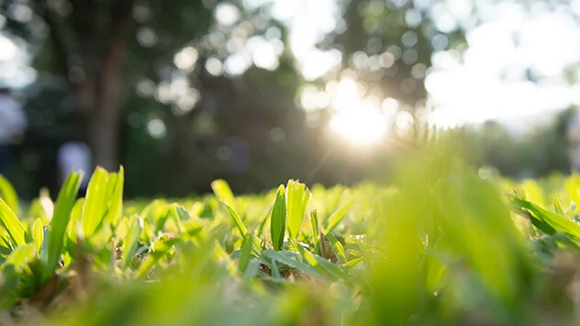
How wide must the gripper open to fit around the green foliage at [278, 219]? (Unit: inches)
0.3 in
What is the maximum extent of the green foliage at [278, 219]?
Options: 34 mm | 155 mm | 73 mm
34 mm
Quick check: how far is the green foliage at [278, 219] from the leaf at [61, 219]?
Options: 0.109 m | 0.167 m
0.109 m
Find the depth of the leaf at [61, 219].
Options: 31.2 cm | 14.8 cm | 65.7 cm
31.2 cm
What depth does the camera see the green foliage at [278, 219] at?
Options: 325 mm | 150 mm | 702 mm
325 mm
